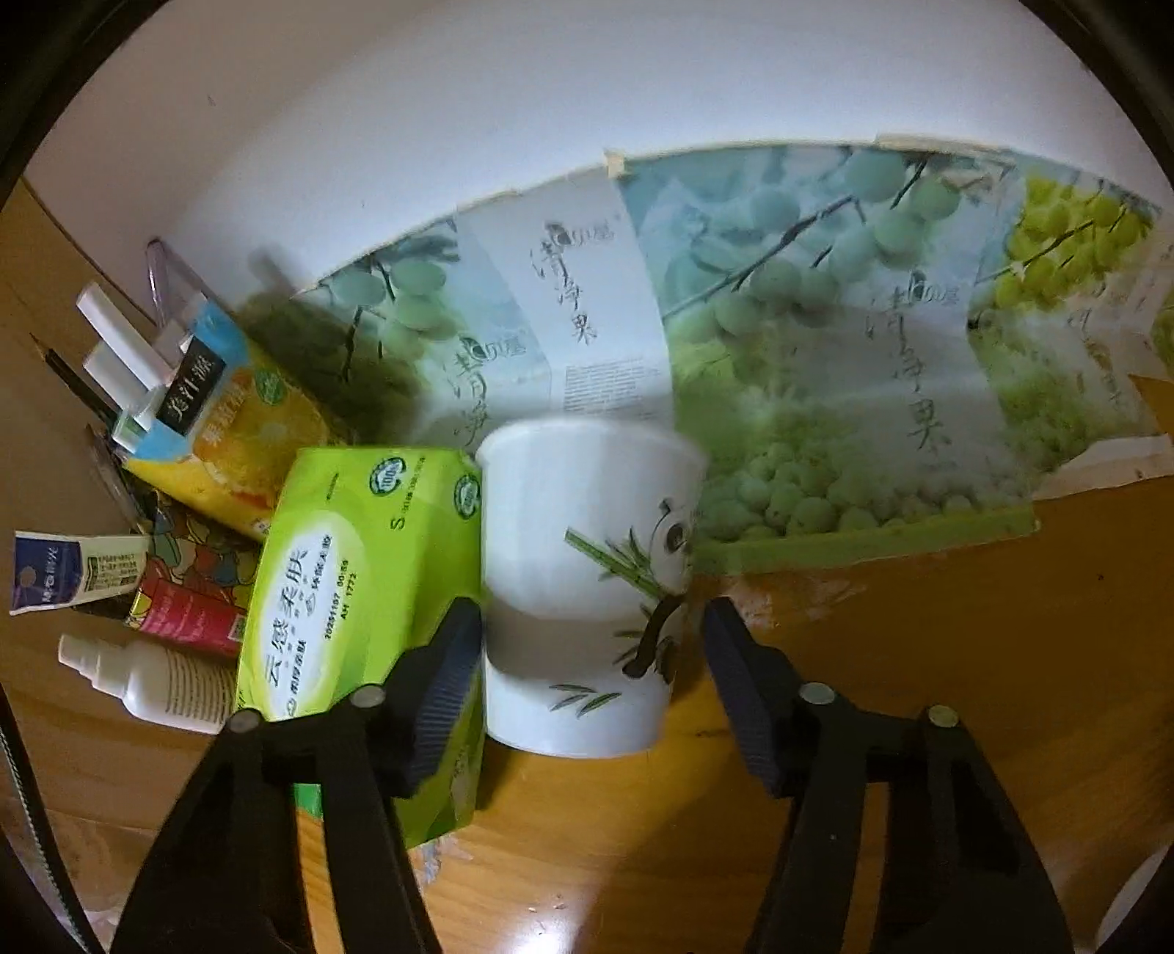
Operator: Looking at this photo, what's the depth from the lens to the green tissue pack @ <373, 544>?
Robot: 12.2cm
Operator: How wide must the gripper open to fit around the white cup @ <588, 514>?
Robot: 5.4cm
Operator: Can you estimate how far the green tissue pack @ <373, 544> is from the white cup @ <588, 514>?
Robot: 6.5cm
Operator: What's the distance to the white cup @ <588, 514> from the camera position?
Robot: 11.0cm
